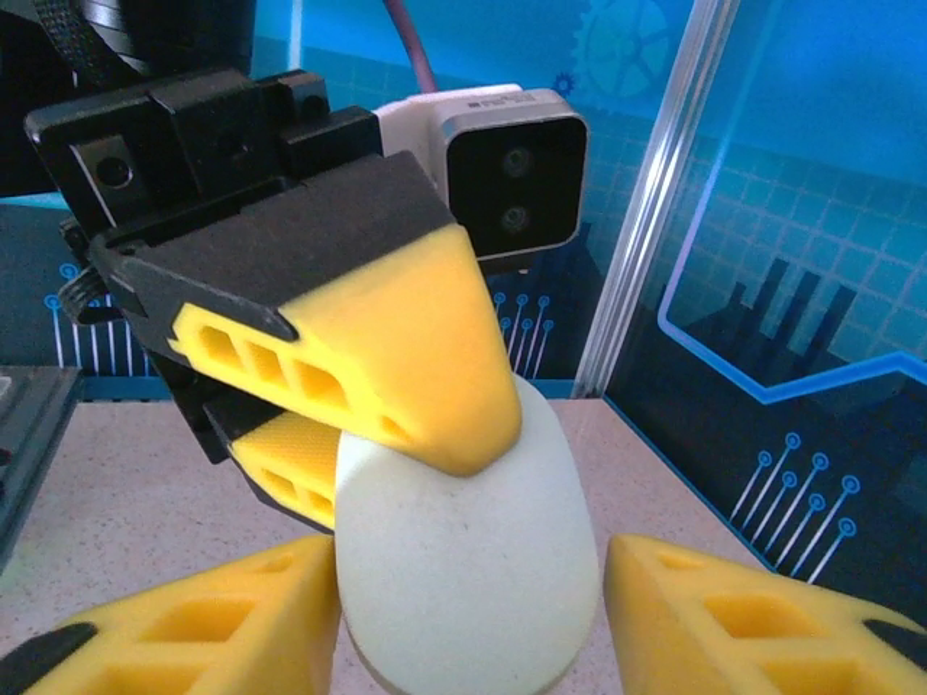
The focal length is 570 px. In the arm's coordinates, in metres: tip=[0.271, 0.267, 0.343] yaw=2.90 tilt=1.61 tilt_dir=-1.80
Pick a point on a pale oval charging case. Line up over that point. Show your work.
Pale oval charging case: at (464, 507)
Going straight down, the gripper lands at: (474, 563)
Gap right in the image ~ -0.004 m
Gap up in the image ~ -0.002 m
Image right, in the arm's axes = (cos(yaw), sin(yaw)) = (cos(2.90), sin(2.90)) = (-0.971, 0.239)
Image up, in the arm's axes = (-sin(yaw), cos(yaw)) = (-0.239, -0.971)
Move = gap right * image right + gap up * image up = -0.004 * (-0.971, 0.239) + (-0.002) * (-0.239, -0.971) = (0.004, 0.001) m
New position = tip + move = (0.271, 0.267) + (0.004, 0.001) = (0.275, 0.268) m
Distance to move = sqrt(0.004**2 + 0.001**2) = 0.004 m
Lined up before moving (within 0.02 m)? 0.004 < 0.02, so yes
